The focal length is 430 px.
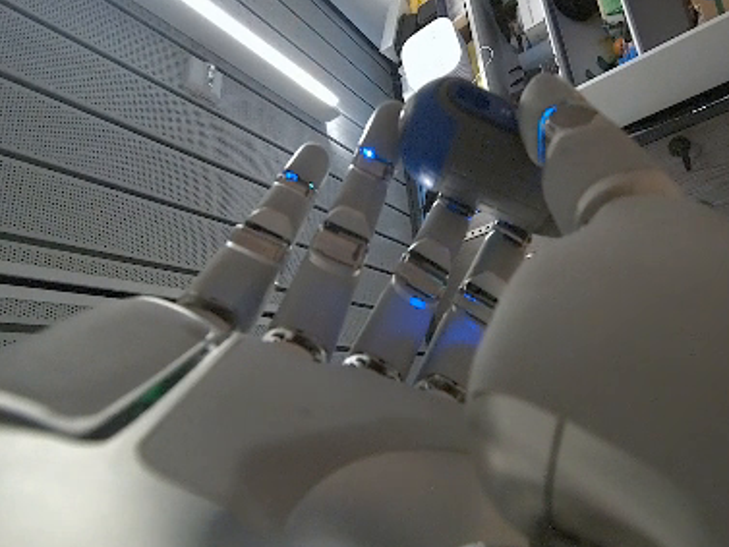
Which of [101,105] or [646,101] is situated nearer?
[101,105]

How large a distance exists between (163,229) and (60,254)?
274mm

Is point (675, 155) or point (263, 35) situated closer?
point (675, 155)

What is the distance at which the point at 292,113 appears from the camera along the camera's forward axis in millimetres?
2074

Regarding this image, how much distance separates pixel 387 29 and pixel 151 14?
1.304 m

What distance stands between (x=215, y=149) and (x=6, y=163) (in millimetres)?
600

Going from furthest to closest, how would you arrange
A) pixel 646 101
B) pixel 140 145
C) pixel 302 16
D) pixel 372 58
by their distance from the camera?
pixel 372 58, pixel 302 16, pixel 646 101, pixel 140 145

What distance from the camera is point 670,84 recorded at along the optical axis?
160.8 centimetres

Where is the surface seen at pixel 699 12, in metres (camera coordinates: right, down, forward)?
(1.286, -0.932, 1.436)

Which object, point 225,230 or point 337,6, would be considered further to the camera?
point 337,6

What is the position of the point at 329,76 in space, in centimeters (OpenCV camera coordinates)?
(-16.6, -98.4, 236.7)

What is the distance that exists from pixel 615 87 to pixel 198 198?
1.672 metres

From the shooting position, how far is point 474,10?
207.2cm

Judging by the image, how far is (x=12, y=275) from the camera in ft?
3.870

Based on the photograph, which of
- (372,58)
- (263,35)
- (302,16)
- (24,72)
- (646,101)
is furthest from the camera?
(372,58)

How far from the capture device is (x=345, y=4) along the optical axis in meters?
2.561

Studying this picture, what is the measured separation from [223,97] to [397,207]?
3.568 ft

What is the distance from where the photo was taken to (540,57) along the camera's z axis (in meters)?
1.934

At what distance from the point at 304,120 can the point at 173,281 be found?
1010 mm

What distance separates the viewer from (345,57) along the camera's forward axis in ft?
8.290

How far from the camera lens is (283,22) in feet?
7.209

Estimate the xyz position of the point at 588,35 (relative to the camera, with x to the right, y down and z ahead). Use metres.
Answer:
(1.105, -1.084, 1.932)

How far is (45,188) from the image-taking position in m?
1.281
